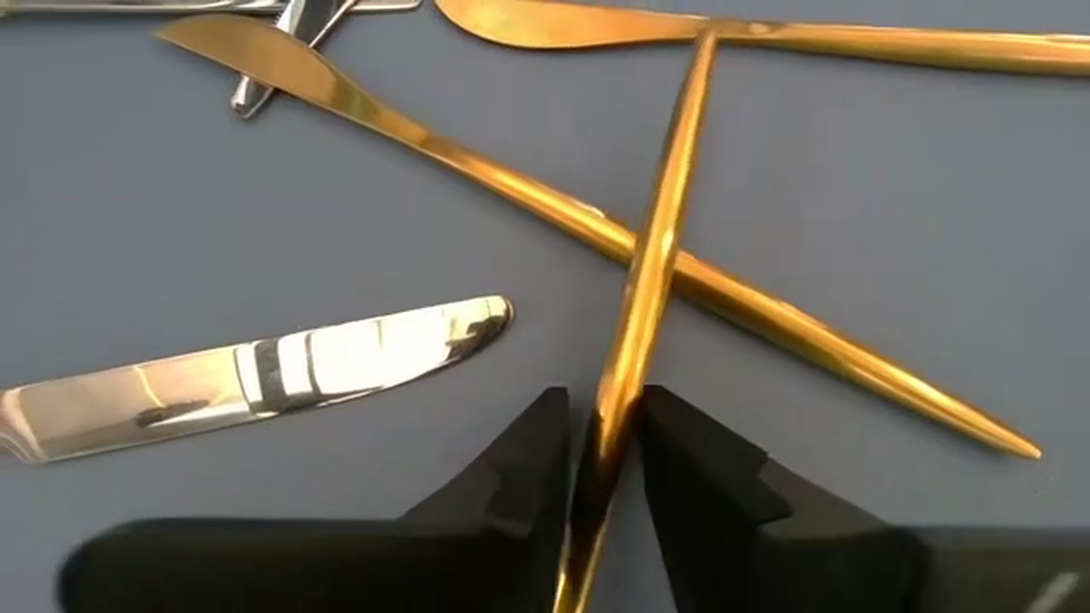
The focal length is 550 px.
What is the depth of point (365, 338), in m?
0.112
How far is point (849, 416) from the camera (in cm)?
10.8
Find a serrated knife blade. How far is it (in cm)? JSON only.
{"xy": [188, 394], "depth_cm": 11.0}
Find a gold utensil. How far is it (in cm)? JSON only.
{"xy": [232, 40], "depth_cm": 13.3}
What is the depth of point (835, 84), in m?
0.130
